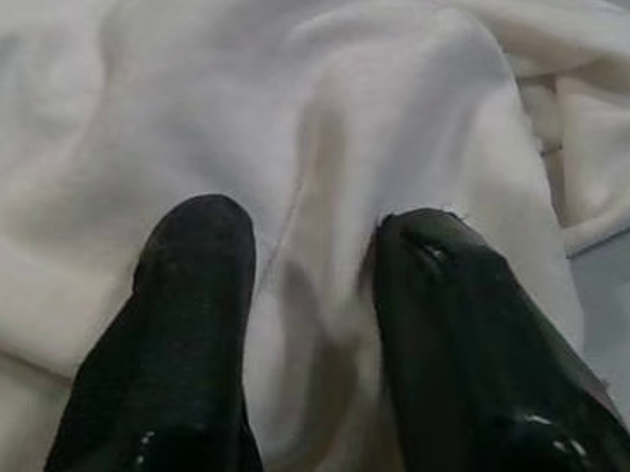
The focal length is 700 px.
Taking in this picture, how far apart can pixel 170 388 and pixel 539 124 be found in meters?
0.120

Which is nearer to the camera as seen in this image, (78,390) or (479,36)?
(78,390)

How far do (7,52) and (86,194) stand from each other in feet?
0.123

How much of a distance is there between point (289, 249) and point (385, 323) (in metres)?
0.022

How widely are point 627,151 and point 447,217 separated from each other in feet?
0.239

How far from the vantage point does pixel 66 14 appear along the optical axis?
0.423 ft

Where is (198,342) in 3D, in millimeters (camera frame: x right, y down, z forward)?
(-11, 10, 67)

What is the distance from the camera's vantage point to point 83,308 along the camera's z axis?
0.332 ft

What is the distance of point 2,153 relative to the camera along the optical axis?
0.364 ft

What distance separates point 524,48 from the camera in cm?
15.9

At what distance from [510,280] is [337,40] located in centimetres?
6.3

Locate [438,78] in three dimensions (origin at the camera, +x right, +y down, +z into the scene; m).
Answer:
(0.021, -0.028, 0.122)

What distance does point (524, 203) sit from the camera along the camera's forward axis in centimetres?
12.3

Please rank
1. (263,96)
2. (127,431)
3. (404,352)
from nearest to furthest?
(127,431), (404,352), (263,96)

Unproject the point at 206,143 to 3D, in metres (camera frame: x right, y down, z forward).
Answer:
(-0.017, -0.015, 0.108)

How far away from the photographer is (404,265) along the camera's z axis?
86 millimetres

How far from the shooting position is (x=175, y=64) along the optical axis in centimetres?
11.1

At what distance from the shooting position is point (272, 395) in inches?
3.72

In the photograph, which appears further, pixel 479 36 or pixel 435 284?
pixel 479 36

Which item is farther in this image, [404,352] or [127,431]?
[404,352]

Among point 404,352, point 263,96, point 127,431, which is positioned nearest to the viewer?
point 127,431

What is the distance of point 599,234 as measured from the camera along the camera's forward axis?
0.470 feet

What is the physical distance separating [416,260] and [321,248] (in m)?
0.023
